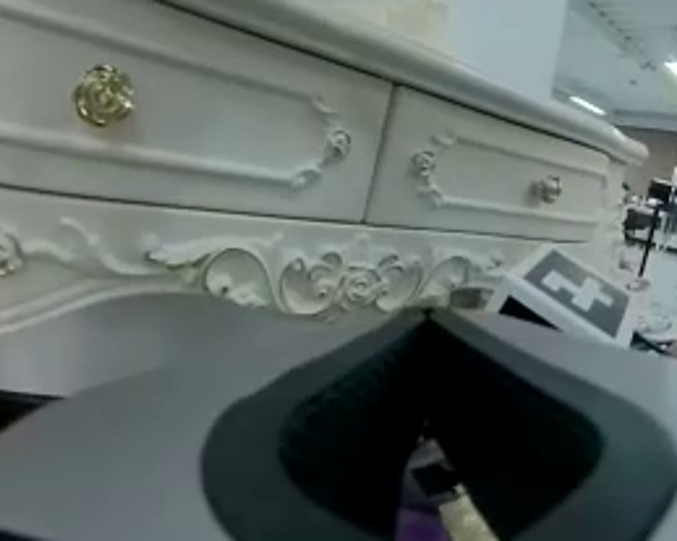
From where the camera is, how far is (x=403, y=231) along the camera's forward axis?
1.140ft

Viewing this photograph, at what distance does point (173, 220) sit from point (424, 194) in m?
0.204

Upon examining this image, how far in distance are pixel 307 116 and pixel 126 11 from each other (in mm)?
135

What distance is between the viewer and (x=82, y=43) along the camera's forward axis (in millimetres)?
174

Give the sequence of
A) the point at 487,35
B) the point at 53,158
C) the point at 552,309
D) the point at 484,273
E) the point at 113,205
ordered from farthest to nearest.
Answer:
1. the point at 487,35
2. the point at 484,273
3. the point at 113,205
4. the point at 53,158
5. the point at 552,309

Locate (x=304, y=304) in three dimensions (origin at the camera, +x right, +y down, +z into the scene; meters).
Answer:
(-0.026, 0.026, 0.324)

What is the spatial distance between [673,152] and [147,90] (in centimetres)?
655.1

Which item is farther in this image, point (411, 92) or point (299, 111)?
point (411, 92)

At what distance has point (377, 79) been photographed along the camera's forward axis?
277 millimetres

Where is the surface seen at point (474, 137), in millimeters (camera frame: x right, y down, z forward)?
(124, -118, 334)

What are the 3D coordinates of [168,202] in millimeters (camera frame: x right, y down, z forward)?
(-108, -38, 249)

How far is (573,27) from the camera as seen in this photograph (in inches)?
120.25

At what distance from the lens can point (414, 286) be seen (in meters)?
0.370

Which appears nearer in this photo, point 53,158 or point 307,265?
point 53,158

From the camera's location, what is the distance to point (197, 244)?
0.874 ft

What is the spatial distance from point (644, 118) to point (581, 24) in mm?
2321

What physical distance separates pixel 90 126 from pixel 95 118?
1.4 centimetres

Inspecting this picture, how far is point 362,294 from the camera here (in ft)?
1.095

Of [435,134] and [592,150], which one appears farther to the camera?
[592,150]

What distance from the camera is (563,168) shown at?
39.4 centimetres

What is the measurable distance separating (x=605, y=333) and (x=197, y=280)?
0.787ft

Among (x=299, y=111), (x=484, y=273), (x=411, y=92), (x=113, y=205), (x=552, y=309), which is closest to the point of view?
(x=552, y=309)

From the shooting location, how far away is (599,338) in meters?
0.150
